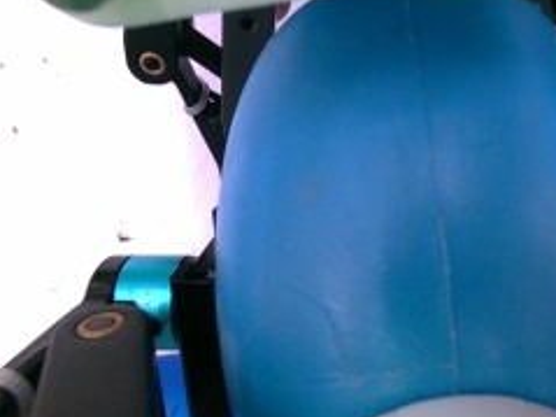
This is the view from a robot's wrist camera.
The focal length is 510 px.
Input: Please report the distance between the lens and the spot at pixel (333, 280).
Options: 0.036 meters | 0.063 meters
Output: 0.063 meters
Input: What depth does the camera see the spot at pixel (447, 331) at?
Options: 0.059 meters | 0.031 meters | 0.114 meters | 0.220 meters
Output: 0.059 meters
Input: how far between the spot at pixel (145, 273) and the spot at pixel (54, 269)
Options: 0.139 meters | 0.243 meters | 0.422 meters
Output: 0.243 meters
Input: Is the spot at pixel (452, 385) more than 0.1 meters from where the picture was taken?
Options: No | Yes
Output: No
Input: Which of the spot at pixel (264, 208) or the spot at pixel (145, 273) is the shorter distance from the camera?
Options: the spot at pixel (264, 208) | the spot at pixel (145, 273)
Output: the spot at pixel (264, 208)
Input: What is the distance between the camera and the spot at pixel (173, 276)?
Options: 0.090 meters | 0.023 meters | 0.012 meters | 0.046 meters
Output: 0.090 meters
Input: Depth estimate for the spot at pixel (54, 269), please.
Options: 0.878 meters | 0.313 meters | 0.441 meters | 0.622 meters
Output: 0.313 meters
